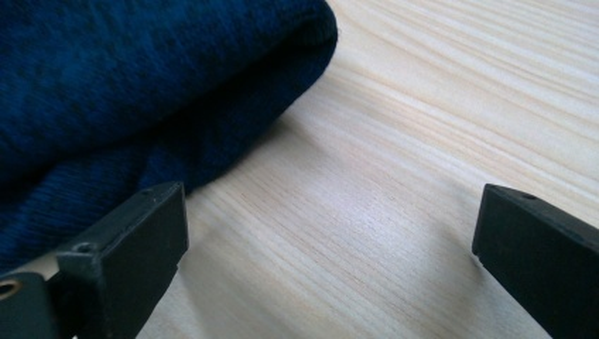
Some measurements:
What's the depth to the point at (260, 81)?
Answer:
Approximately 9.8 cm.
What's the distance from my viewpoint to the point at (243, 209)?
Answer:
Approximately 10.7 cm.
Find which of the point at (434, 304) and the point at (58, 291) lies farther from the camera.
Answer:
The point at (434, 304).
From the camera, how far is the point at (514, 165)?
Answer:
Approximately 11.6 cm.
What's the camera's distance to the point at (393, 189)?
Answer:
Approximately 11.1 cm.
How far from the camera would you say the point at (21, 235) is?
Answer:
Approximately 8.5 cm.
